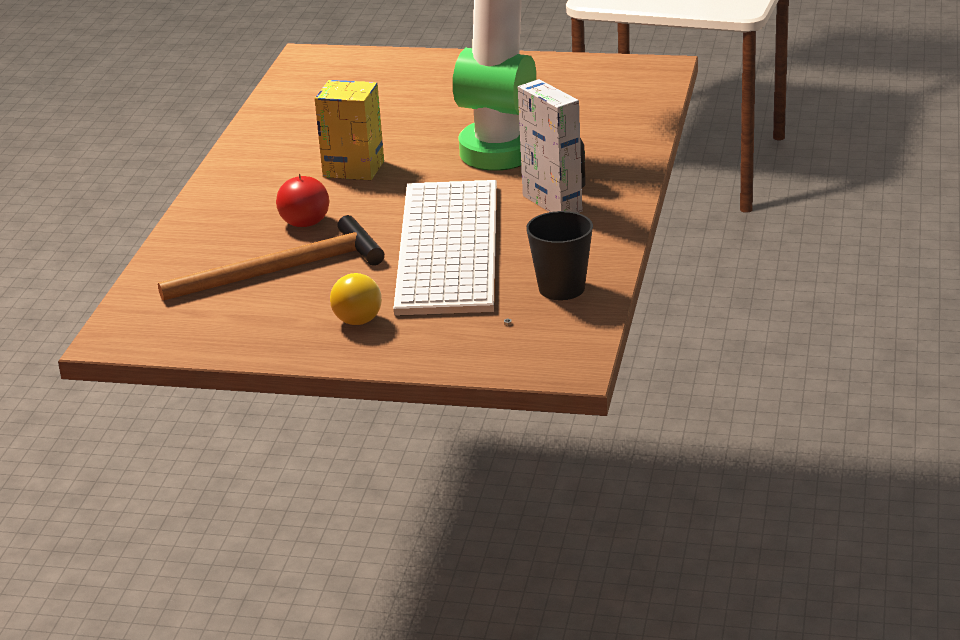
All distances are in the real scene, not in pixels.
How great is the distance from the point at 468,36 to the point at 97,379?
2.991 m

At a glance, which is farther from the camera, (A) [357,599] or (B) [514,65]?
(A) [357,599]

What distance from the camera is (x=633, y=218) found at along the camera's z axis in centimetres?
273.6

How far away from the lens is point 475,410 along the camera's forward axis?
3730 millimetres

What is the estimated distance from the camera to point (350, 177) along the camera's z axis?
2.888 m

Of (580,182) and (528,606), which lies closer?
(580,182)

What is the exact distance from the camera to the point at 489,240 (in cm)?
267.4

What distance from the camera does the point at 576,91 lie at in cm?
311.7

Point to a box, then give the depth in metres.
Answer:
[550,147], 2.706 metres

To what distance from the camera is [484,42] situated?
282.6cm

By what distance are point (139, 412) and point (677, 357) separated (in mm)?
1057

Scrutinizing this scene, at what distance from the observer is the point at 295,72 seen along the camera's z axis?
3.243m

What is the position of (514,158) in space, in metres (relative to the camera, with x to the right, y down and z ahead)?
(0.051, -0.238, 2.880)

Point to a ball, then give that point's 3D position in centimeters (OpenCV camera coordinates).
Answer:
[355,299], at (-15.8, -2.6, 248.2)

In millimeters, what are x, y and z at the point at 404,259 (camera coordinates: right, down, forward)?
(-102, -82, 2640)

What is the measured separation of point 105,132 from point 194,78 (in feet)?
1.194

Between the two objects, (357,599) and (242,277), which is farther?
(357,599)

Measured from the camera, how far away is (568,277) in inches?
99.59

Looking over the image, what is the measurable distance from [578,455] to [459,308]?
3.624 feet
